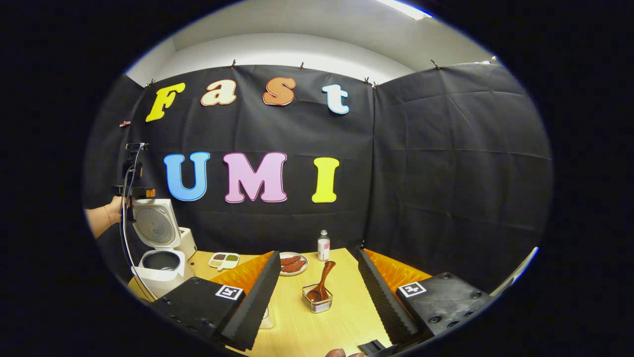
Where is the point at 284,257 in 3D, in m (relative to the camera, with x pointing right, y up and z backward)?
(-0.165, -0.434, -0.715)

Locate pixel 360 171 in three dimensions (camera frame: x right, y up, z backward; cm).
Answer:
(28.3, 7.5, -101.0)

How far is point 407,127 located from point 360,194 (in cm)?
58.9

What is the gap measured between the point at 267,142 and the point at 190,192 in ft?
1.863

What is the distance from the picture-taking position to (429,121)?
69.1 centimetres

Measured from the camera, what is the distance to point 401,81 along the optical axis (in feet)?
2.632

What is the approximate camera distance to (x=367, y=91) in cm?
103.1

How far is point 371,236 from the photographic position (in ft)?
3.321

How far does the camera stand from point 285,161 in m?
0.861

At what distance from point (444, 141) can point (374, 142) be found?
1.674 feet

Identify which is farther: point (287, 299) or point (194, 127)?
point (194, 127)

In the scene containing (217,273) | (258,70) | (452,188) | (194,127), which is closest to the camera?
(217,273)

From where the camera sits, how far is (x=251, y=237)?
822 mm

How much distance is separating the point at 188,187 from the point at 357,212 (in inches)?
42.35

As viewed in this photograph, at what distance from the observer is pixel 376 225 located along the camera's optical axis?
38.88 inches

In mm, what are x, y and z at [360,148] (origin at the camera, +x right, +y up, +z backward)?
(291, 252, -1007)

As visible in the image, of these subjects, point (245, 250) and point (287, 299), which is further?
point (245, 250)

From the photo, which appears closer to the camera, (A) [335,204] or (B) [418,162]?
(B) [418,162]

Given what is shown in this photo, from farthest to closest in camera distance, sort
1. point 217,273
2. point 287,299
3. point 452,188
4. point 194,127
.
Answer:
point 194,127
point 452,188
point 217,273
point 287,299

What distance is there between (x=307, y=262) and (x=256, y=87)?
1.147 meters

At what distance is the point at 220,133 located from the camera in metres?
0.736

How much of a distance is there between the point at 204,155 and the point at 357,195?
0.981 metres

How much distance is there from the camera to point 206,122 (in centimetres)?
69.9
